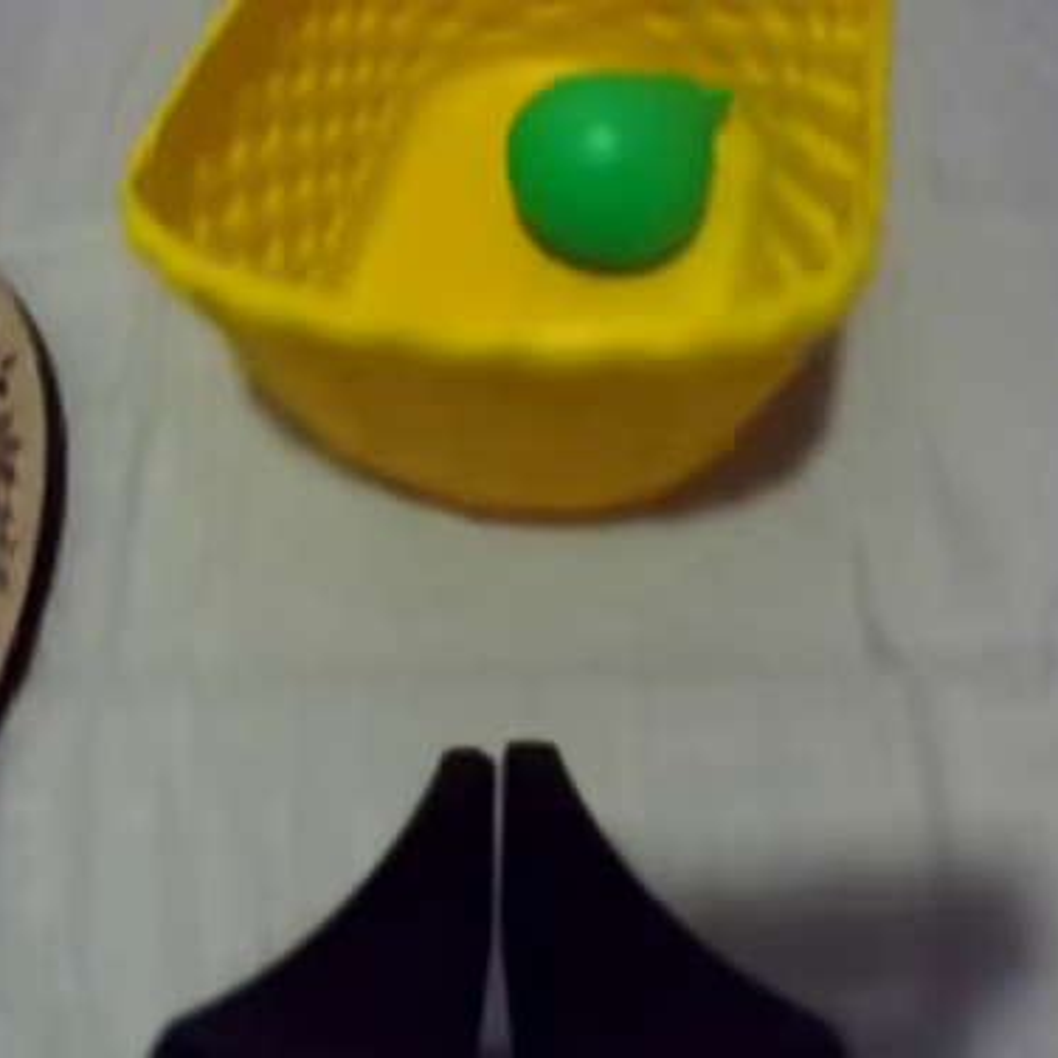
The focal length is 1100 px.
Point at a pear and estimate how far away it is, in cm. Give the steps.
Position in the image: (612, 133)
Opposite edges: (510, 145), (707, 189)
Size in pixels = √((707 − 510)² + (189 − 145)²) = 202 px
Physical size ≈ 6.4 cm
Distance from the camera = focal length × physical size / size in pixels = 1100 × 6.4 / 202 = 34.9 cm
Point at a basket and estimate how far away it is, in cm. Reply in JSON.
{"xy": [513, 381], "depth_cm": 22.9}
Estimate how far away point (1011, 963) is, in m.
0.26
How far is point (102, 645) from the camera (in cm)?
30.9
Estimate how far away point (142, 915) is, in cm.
27.4
